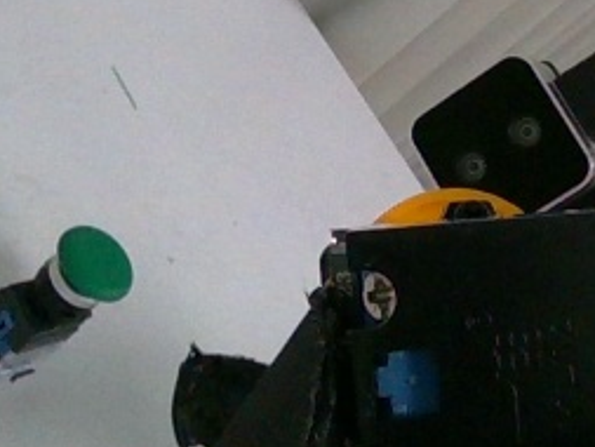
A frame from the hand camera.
**Question:** Estimate depth: the green button.
**Answer:** Relative to the camera, the green button sits at a depth of 41.0 centimeters.

**Question:** Quick check: width of the green button?
**Answer:** The breadth of the green button is about 3.7 centimeters.

